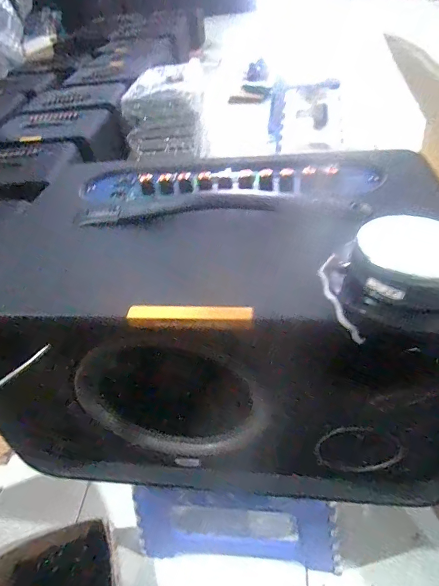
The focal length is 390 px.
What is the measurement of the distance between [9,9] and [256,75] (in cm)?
134.5

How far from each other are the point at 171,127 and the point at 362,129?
28.95 inches

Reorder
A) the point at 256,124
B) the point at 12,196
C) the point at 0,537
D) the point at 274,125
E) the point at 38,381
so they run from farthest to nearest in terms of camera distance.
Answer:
the point at 256,124 → the point at 274,125 → the point at 12,196 → the point at 0,537 → the point at 38,381

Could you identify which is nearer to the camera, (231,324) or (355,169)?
(231,324)

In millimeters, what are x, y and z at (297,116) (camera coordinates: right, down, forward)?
(321, -721, 1610)

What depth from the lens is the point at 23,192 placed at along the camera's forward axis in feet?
4.033

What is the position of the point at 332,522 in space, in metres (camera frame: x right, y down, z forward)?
(0.147, 0.300, 0.516)

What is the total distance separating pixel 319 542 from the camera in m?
0.556

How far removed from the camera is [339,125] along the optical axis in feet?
5.207

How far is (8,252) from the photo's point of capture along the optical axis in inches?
48.11

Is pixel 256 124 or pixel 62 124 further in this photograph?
pixel 256 124

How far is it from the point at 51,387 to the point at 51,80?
84.93 inches

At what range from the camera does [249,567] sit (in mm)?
658

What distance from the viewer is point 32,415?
394mm

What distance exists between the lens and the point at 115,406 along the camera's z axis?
1.321 ft

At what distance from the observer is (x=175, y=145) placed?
1.483 metres

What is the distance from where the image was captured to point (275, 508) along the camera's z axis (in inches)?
19.82

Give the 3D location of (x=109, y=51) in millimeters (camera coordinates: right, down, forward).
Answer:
(-599, -1312, 2144)

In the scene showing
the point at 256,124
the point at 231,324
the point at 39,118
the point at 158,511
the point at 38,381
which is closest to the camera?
the point at 231,324

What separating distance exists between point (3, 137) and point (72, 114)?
25.9cm

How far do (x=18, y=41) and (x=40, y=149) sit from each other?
129.4 cm

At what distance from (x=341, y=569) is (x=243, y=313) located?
1.916 feet

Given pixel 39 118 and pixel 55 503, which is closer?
pixel 55 503
